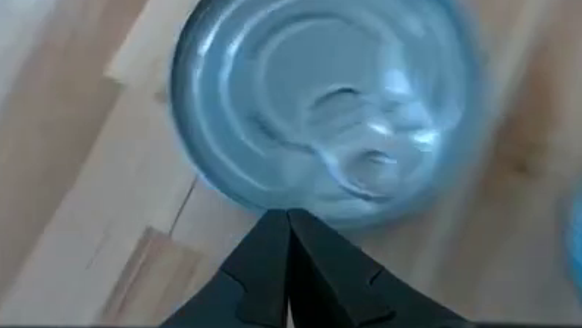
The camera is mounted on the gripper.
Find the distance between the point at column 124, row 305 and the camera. Approximately 15.2 centimetres
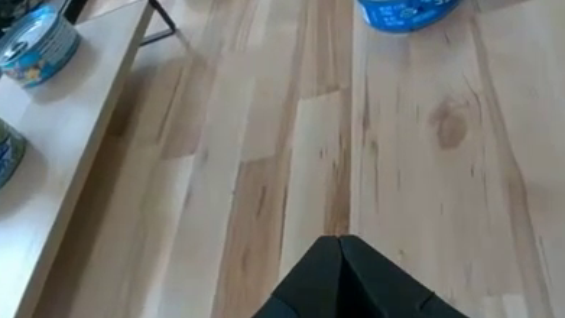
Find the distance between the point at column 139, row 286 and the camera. Approximately 32.3 centimetres
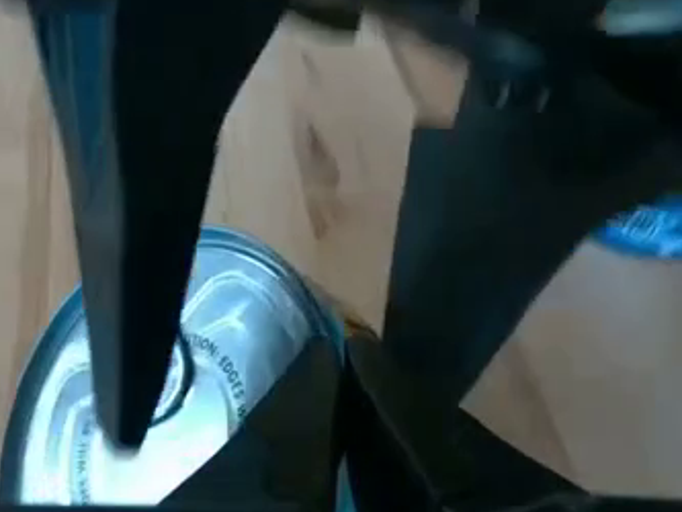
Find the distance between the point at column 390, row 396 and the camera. Approximately 8.3 centimetres
